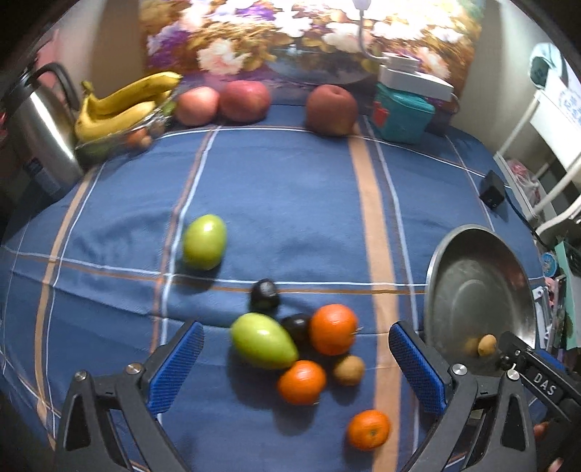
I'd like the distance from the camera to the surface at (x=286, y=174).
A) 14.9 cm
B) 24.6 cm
B
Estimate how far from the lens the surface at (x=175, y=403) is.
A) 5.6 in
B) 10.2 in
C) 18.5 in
A
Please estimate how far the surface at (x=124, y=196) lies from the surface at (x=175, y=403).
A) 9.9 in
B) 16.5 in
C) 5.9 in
A
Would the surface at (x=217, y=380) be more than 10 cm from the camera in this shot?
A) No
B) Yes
B
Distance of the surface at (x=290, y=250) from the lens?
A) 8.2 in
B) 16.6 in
A
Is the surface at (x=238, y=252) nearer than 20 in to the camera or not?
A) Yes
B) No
A
